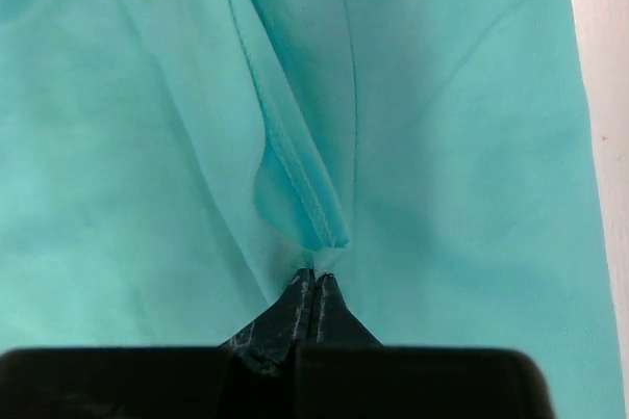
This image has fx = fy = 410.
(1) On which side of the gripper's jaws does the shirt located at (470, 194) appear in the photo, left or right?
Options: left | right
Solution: right
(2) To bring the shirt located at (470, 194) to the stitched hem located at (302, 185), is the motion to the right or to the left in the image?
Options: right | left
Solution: left
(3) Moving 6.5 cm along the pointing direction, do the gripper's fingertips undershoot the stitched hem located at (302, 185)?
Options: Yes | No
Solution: No
